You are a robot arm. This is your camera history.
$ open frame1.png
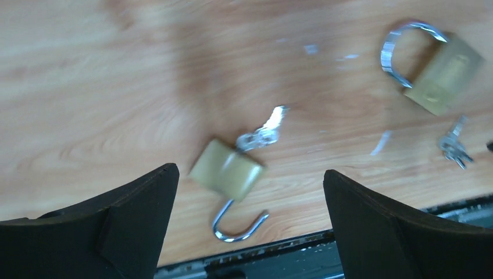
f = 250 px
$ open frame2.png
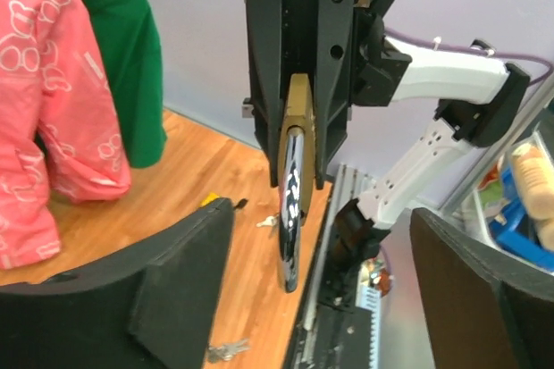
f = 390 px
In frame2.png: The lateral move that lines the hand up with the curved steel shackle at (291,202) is 1.0 centimetres left.
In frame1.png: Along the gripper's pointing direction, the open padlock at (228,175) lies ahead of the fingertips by 5.7 centimetres.
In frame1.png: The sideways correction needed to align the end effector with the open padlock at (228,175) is 2.3 centimetres left.
